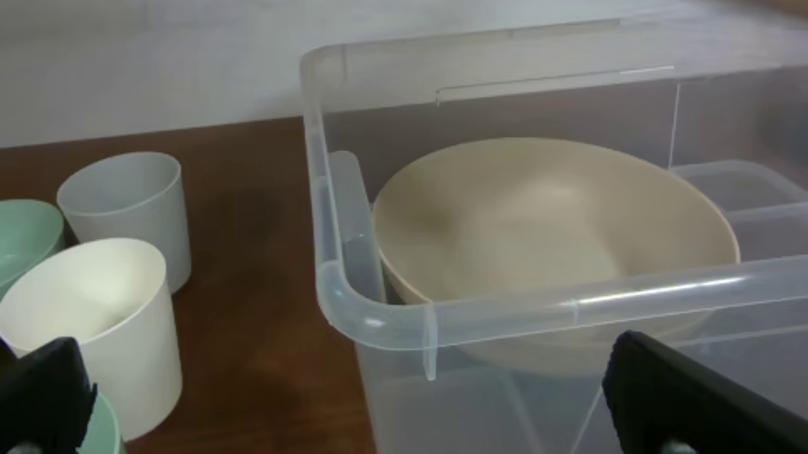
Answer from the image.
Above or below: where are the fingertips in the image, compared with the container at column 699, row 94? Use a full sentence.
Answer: In the image, the fingertips are below the container at column 699, row 94.
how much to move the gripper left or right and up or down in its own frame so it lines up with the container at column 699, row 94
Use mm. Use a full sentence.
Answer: In the gripper's own frame, pointing the fingers straight at the container at column 699, row 94 calls for a shift of 272mm right and 60mm down.
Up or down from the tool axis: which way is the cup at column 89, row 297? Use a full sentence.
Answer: To aim directly at the cup at column 89, row 297, the end effector must shift, in its own frame, down.
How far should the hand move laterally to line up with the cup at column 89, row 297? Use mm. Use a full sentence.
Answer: The left/right gap between the gripper fingers and the cup at column 89, row 297 measures 143mm left.
